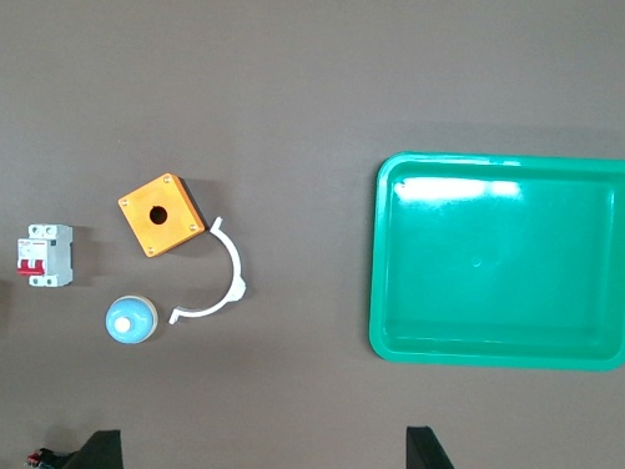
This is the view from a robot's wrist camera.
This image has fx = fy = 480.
<question>The spot at pixel (422, 271) — depth?
A: 230.9 cm
B: 120.7 cm
C: 63.1 cm</question>
<answer>C</answer>
<question>Give the depth of the green tray at pixel (393, 334) relative to the camera.
A: 130.6 cm
B: 63.1 cm</question>
<answer>B</answer>
<question>Estimate the camera's range to the spot at pixel (51, 373).
A: 63.5 cm
B: 29.7 cm
C: 13.9 cm</question>
<answer>A</answer>
<question>Please determine how far apart the spot at pixel (51, 373) and the green tray at pixel (393, 334) are.
A: 46.6 cm
B: 11.6 cm
C: 29.3 cm
D: 18.4 cm</question>
<answer>A</answer>
